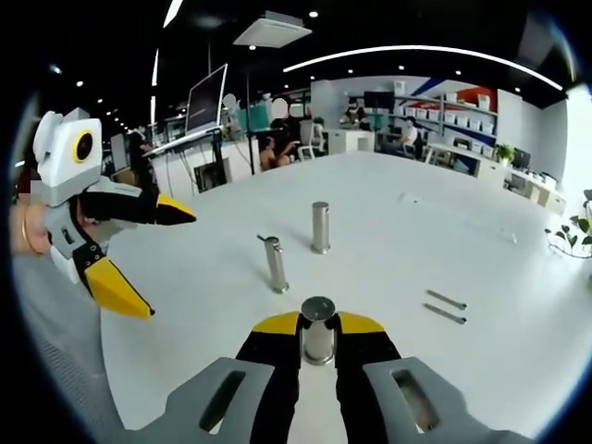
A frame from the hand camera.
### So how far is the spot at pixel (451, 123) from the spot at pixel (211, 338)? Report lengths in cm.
528.8

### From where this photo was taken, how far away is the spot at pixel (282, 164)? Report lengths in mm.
2234

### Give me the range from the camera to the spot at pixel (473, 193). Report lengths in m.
0.463

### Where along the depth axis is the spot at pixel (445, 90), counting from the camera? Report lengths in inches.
123.2

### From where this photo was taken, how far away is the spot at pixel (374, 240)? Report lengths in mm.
272

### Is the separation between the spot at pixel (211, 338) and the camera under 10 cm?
no

